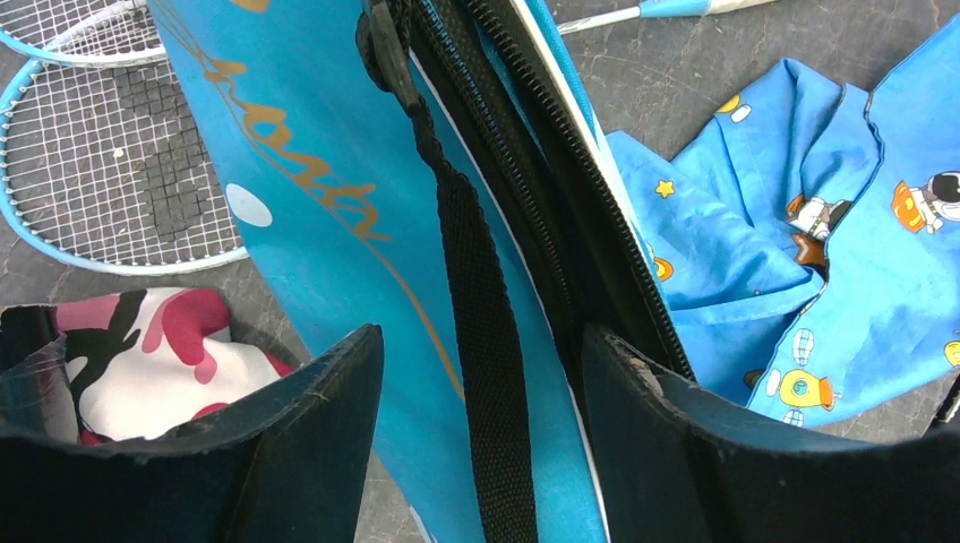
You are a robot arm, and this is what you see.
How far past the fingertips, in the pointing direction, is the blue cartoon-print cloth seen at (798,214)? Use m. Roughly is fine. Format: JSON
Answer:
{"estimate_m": 0.14}
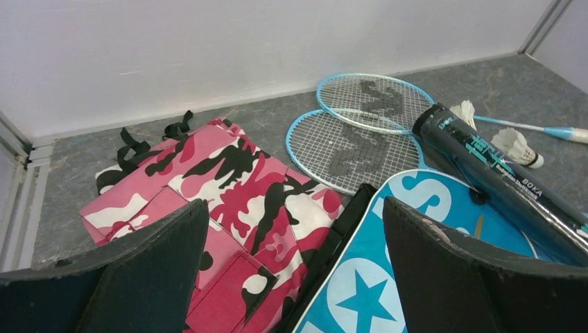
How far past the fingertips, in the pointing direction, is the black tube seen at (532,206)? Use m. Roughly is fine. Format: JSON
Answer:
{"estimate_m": 0.13}
